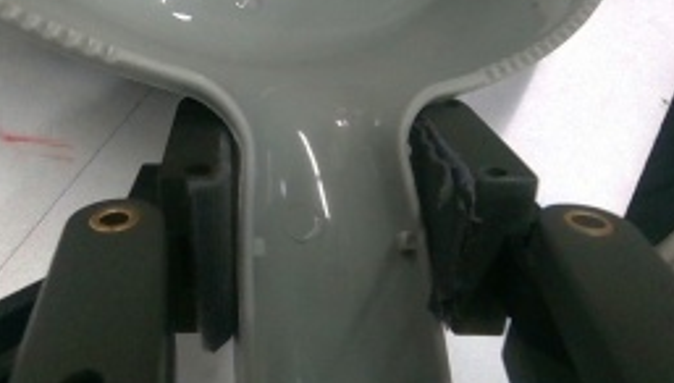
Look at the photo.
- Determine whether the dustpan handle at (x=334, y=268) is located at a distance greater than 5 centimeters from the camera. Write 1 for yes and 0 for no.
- 1
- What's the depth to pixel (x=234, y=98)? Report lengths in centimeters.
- Maybe 8.8 centimeters.
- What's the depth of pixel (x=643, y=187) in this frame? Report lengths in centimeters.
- That's 28.6 centimeters.
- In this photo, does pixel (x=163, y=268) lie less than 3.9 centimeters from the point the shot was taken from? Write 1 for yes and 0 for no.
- 0
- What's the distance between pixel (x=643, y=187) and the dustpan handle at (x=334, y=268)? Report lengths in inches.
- I get 9.9 inches.
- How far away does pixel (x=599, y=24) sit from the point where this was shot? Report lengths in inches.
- Close to 6.2 inches.
